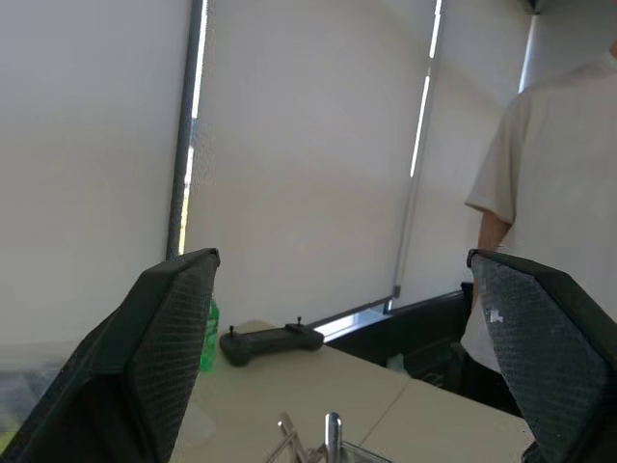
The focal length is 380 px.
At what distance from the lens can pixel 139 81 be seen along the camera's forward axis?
764mm

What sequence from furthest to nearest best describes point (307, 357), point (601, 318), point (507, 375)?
point (307, 357)
point (507, 375)
point (601, 318)

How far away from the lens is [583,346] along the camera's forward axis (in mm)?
63

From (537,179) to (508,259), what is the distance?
0.894 m

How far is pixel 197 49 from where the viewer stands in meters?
0.838

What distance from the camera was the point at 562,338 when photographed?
0.067 metres

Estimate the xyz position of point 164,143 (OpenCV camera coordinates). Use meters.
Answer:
(-0.309, -0.195, 0.832)

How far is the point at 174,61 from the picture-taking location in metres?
0.811

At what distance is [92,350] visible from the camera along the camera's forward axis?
0.061 metres

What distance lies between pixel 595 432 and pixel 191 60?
3.040ft

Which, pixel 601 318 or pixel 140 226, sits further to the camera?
pixel 140 226

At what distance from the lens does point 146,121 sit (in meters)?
0.791

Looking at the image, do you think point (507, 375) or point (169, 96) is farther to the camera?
point (169, 96)

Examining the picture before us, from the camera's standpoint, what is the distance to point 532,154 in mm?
849

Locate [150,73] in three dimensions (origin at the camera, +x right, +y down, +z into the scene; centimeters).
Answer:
(-31.7, -32.5, 77.8)

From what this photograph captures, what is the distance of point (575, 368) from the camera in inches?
2.54

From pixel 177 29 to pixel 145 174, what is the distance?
0.313 meters

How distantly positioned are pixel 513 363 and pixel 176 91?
881 mm

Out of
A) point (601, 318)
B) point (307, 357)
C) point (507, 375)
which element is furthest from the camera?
point (307, 357)

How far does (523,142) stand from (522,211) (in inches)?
6.22

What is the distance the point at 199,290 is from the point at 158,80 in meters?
0.826

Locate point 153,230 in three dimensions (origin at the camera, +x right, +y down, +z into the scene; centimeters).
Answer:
(-34.2, -0.6, 85.8)

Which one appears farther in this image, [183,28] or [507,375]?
[183,28]
